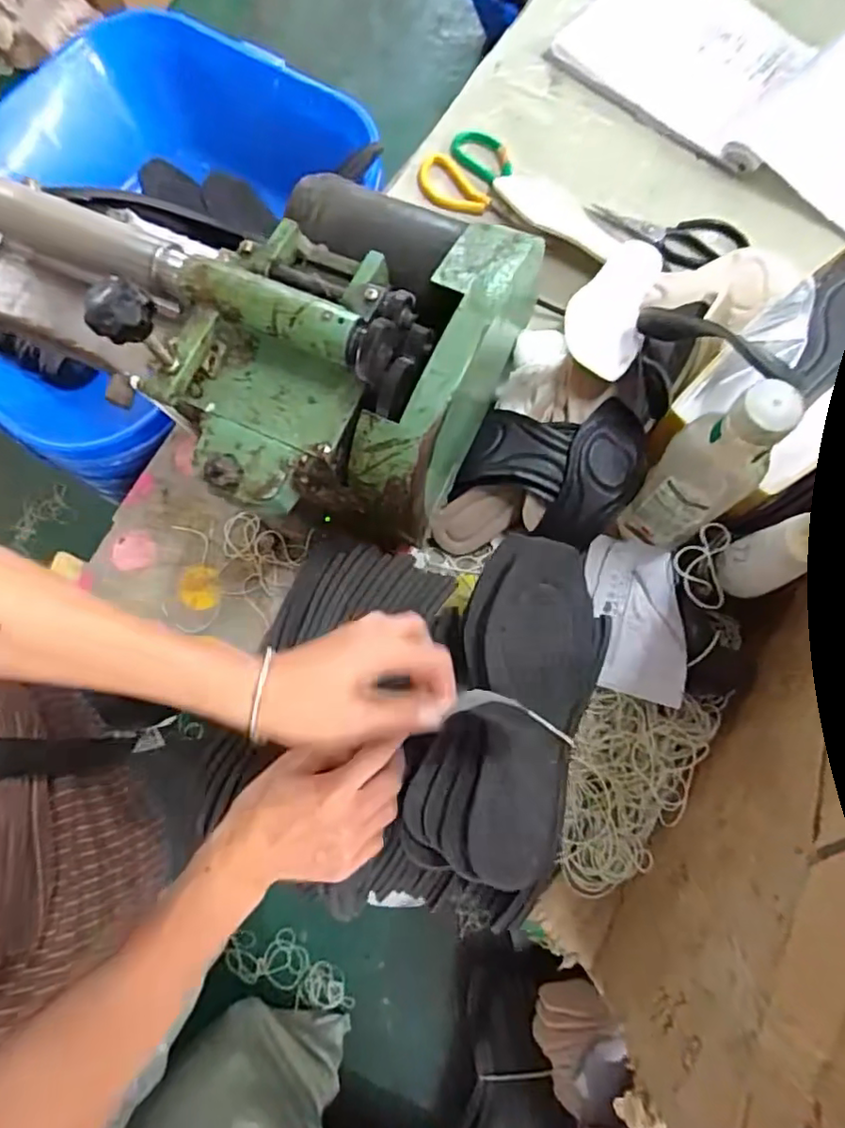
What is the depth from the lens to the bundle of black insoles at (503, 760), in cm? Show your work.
Edges: (546, 539), (458, 911)
Actual span across the view ≈ 29.0 cm
Span in pixels = √((546 - 458)² + (911 - 539)²) = 382 px
Focal length ≈ 600 px
Distance = focal length · actual span / span in pixels = 600 · 29.0 / 382 = 45.5 cm
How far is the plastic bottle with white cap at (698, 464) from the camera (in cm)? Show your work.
Edges: (620, 535), (799, 393)
Actual span across the view ≈ 18.3 cm
Span in pixels = √((799 - 620)² + (535 - 393)²) = 228 px
Distance = focal length · actual span / span in pixels = 600 · 18.3 / 228 = 48.2 cm
